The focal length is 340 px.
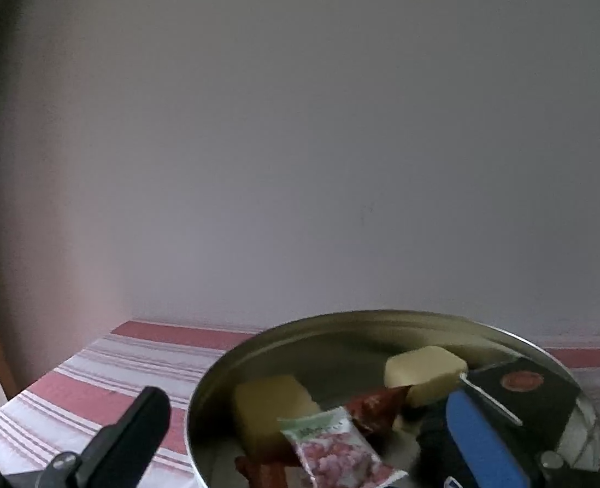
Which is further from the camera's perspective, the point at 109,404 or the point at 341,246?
the point at 341,246

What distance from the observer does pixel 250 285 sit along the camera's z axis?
18.30 inches

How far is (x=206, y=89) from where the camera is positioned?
0.425 m

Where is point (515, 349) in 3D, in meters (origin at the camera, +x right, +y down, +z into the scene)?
(0.190, 0.088, 0.241)

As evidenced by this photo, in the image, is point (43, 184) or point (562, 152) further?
point (43, 184)

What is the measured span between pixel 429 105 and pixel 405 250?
0.188 metres

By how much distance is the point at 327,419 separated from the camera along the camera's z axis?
0.674ft

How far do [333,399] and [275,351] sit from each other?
0.227 ft

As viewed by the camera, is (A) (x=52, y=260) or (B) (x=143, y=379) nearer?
(B) (x=143, y=379)

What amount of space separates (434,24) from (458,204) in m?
0.242

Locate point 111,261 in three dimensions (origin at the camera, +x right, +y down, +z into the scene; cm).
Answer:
(-32.7, 2.0, 51.4)

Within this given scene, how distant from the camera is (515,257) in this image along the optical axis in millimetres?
375

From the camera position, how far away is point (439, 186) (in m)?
0.384

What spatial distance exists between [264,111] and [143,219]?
9.70 inches

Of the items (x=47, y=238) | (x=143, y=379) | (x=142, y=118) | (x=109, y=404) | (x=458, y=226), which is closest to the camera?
(x=109, y=404)

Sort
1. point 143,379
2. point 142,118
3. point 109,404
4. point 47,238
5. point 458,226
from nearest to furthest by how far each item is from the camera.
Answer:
1. point 109,404
2. point 143,379
3. point 458,226
4. point 142,118
5. point 47,238

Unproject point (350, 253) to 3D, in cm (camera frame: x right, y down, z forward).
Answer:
(6.4, 1.2, 42.5)

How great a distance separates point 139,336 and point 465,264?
18.51 inches

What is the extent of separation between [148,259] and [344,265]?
1.002 ft

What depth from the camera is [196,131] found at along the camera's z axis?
1.443 feet

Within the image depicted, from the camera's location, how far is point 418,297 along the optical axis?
16.32 inches

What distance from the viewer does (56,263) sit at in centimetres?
54.8

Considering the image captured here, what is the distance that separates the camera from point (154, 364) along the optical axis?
363mm
